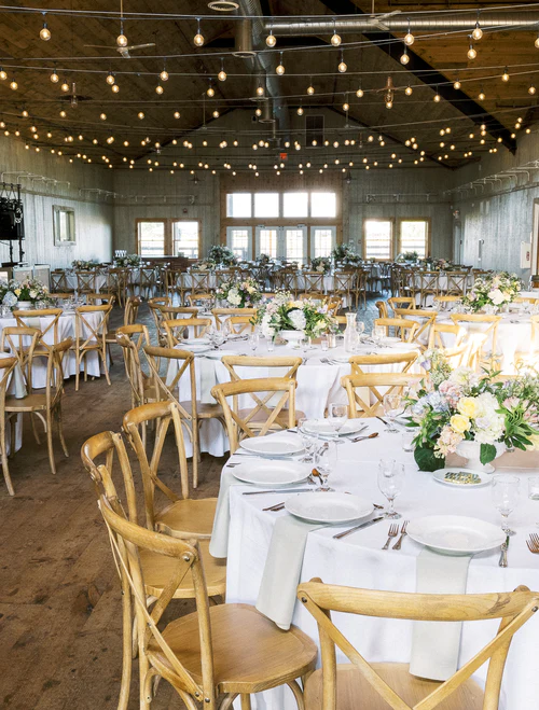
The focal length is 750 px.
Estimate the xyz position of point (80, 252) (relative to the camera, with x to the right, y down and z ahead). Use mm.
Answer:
(-5318, -2878, 21156)

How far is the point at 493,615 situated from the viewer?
1.37 meters

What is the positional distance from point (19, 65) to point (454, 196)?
14.8m

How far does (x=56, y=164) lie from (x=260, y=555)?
18785 millimetres

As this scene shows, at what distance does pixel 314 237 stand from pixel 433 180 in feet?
13.6

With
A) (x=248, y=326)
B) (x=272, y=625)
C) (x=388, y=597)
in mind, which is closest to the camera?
(x=388, y=597)

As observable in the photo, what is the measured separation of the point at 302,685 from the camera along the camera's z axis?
2148 mm

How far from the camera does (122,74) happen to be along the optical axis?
14.8 metres

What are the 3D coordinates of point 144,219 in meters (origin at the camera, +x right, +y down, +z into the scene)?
(-4.06, -4.43, 24.53)

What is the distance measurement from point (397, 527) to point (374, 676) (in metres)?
0.65

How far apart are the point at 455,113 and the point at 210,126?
9565mm

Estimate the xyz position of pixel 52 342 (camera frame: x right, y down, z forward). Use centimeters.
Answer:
(-227, -14, 788)

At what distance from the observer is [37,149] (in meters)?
17.2

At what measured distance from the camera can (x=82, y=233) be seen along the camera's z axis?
21453mm

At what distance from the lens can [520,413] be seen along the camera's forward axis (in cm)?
245

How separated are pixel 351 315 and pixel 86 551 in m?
2.85

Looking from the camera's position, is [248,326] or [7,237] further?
[7,237]

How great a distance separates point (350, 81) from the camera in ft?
58.9

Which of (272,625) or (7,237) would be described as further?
(7,237)

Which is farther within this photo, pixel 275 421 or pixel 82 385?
pixel 82 385

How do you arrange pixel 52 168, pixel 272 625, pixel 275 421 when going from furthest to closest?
pixel 52 168
pixel 275 421
pixel 272 625

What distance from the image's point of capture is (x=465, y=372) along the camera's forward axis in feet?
8.42

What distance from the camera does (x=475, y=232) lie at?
20.7m
